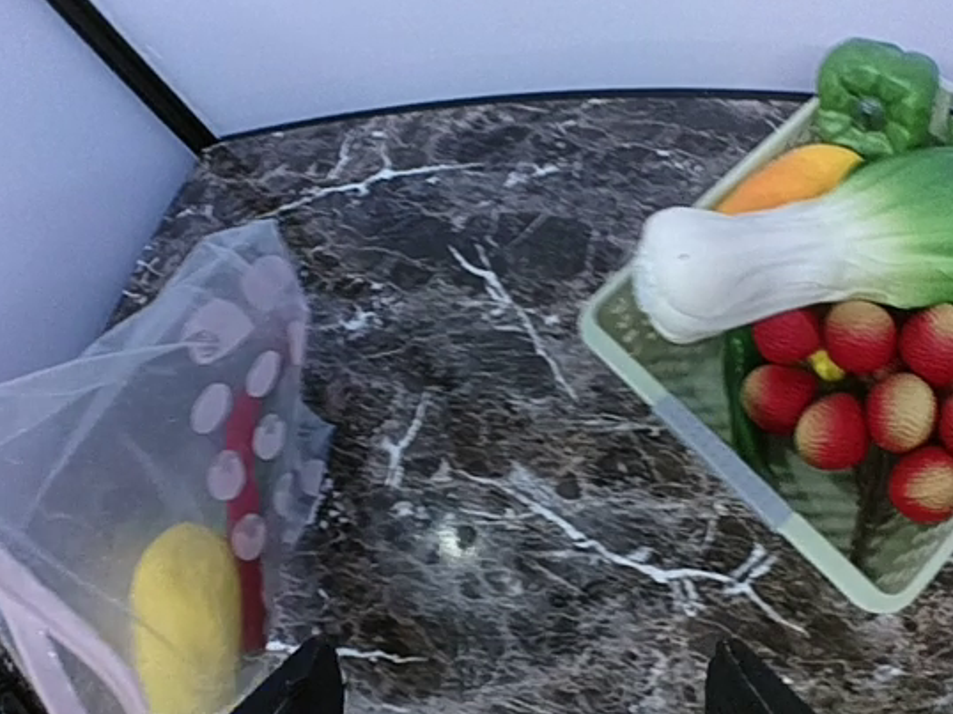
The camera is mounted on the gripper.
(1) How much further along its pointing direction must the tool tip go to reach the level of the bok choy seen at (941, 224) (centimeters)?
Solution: I'd say 16.6 centimeters.
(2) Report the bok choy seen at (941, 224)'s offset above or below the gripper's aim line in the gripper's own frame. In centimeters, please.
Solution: It's 4.9 centimeters up.
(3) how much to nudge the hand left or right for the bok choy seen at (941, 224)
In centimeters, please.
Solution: Should be 18.7 centimeters to the right.
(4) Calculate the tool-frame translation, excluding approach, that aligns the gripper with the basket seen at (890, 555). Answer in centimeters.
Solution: Shift 19.4 centimeters to the right and 12.0 centimeters down.
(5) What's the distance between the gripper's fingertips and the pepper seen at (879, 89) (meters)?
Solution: It's 0.329 meters.
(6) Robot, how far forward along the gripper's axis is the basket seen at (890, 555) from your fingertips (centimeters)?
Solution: Something like 14.0 centimeters.
